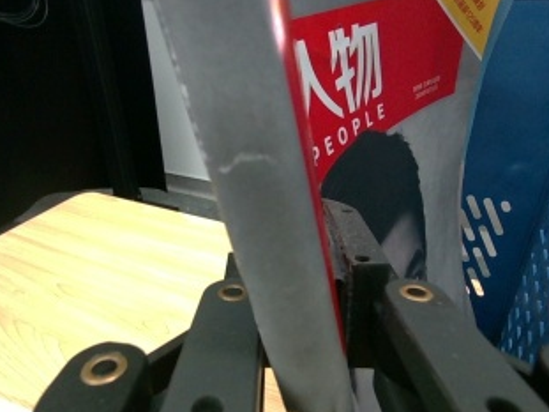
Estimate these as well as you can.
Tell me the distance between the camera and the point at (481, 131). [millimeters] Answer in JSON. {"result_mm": 250}
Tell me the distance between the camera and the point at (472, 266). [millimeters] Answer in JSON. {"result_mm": 292}
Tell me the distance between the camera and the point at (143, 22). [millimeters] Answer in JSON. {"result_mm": 1325}
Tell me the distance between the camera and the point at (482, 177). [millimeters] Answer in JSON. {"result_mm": 262}
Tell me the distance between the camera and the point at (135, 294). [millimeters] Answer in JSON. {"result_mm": 395}
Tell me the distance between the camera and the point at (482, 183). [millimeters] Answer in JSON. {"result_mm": 264}
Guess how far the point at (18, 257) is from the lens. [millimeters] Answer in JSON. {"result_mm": 458}
